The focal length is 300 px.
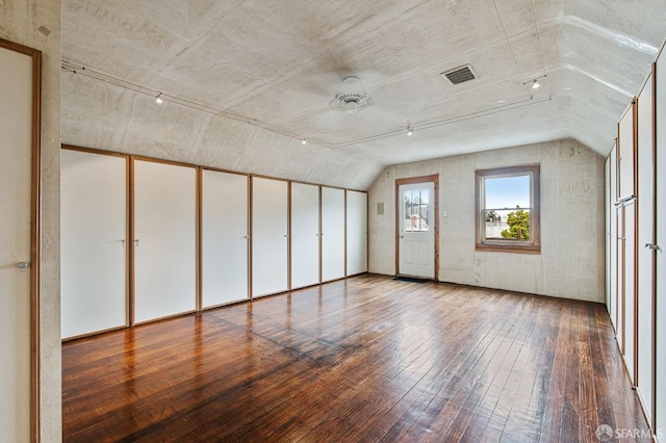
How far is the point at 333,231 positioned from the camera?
675cm

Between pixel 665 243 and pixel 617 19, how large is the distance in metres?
1.24

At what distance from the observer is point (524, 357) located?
2861mm

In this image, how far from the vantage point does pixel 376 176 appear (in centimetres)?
744

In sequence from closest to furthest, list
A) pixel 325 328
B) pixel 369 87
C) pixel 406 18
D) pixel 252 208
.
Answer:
pixel 406 18
pixel 369 87
pixel 325 328
pixel 252 208

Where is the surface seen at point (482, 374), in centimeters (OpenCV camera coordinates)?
(126, 130, 254)

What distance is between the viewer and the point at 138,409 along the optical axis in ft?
6.87

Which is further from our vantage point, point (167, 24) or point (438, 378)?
point (438, 378)

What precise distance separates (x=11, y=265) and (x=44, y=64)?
890 millimetres

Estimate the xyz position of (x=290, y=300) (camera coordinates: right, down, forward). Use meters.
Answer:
(-0.72, 1.34, 5.13)

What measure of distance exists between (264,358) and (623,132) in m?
3.83

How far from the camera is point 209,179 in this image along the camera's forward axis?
4566 mm

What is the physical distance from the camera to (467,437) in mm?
1801

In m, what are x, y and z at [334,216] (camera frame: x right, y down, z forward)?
(0.04, -0.11, 6.77)

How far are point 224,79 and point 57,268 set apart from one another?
7.08ft

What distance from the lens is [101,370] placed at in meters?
2.65

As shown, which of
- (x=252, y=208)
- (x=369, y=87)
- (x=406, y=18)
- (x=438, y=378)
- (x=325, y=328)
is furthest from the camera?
(x=252, y=208)

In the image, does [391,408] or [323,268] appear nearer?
[391,408]

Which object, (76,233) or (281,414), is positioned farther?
(76,233)

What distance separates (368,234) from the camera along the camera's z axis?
7.73 meters

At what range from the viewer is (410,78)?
2.86 m

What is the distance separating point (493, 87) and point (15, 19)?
11.6 feet

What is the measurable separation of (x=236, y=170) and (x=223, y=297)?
2.05 m
